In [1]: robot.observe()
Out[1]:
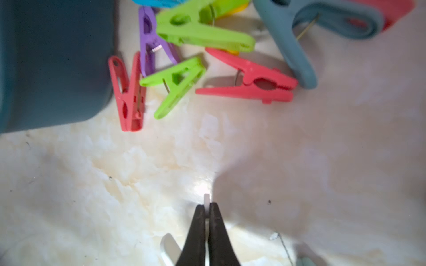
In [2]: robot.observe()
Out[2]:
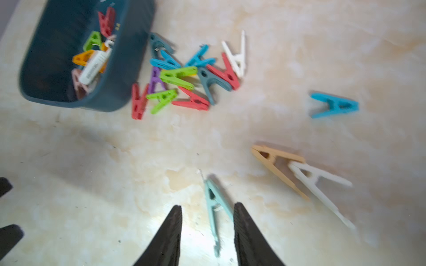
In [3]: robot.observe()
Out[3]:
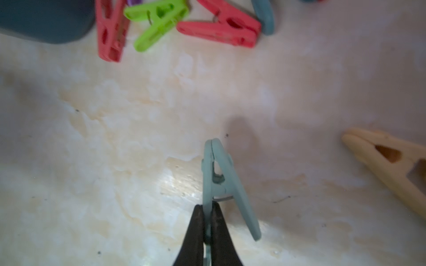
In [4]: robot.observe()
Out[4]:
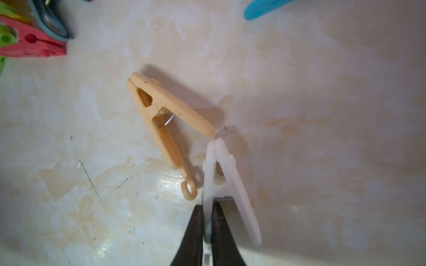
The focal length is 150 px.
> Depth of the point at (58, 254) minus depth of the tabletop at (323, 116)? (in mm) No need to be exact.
58 mm
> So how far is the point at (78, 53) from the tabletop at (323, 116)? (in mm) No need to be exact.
173 mm
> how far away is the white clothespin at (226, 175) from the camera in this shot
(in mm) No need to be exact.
88 mm
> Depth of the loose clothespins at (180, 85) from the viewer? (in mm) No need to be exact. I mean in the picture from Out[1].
101 mm
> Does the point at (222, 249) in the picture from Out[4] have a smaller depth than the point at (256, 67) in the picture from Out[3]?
Yep
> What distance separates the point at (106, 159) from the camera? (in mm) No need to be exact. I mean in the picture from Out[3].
135 mm
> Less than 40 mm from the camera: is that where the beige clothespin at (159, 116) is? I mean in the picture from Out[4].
Nope
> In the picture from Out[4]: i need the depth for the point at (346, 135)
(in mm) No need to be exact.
81 mm
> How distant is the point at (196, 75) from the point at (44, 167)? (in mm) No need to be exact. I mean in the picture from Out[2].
311 mm
